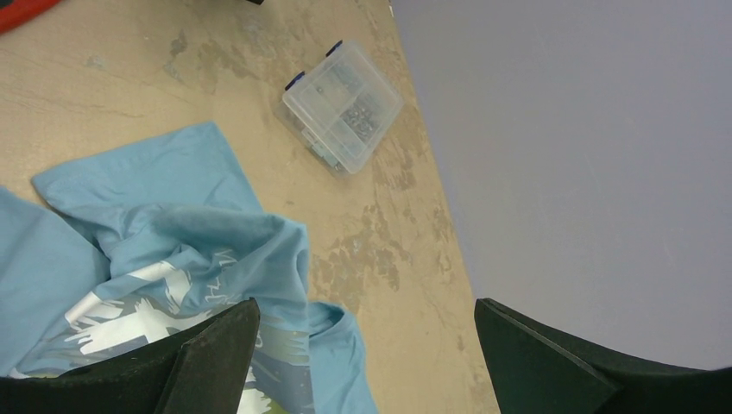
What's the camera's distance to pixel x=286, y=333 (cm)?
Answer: 33.1
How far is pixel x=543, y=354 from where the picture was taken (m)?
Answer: 0.089
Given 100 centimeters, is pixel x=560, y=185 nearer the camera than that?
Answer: yes
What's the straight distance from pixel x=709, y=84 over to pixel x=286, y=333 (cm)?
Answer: 54.7
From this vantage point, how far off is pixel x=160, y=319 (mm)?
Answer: 310
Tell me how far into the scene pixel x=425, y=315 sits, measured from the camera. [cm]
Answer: 54.9
